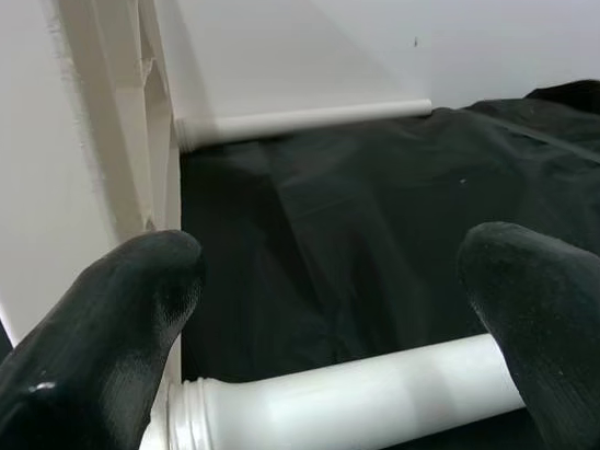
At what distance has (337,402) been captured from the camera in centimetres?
17.3

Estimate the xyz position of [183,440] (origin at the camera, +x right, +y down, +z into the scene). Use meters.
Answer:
(-0.038, 0.071, 0.147)

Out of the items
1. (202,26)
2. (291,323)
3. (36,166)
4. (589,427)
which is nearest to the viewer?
(589,427)

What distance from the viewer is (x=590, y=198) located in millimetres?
364

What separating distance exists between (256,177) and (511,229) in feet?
1.291

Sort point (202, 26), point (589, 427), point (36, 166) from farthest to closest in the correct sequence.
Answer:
point (202, 26) > point (36, 166) > point (589, 427)

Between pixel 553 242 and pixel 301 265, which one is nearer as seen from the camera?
pixel 553 242

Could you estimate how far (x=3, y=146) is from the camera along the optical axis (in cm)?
11.4

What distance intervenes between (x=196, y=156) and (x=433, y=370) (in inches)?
17.58

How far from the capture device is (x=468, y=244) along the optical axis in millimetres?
97

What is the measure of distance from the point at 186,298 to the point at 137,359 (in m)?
0.021

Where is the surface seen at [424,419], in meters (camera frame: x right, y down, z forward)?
(0.050, 0.078, 0.182)

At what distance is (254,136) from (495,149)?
1.001 feet

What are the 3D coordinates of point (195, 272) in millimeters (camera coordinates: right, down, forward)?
(-21, 9, 90)

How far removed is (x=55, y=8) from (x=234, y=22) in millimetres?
521

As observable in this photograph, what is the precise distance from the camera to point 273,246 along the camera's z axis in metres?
0.340

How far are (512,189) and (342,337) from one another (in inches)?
9.18

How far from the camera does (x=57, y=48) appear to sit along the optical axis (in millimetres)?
106

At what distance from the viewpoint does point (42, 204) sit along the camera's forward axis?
0.402ft

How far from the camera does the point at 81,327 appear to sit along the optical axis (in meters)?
0.061

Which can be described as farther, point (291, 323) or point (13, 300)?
point (291, 323)

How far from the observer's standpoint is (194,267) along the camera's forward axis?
0.294ft

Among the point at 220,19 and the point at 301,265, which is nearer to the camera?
the point at 301,265
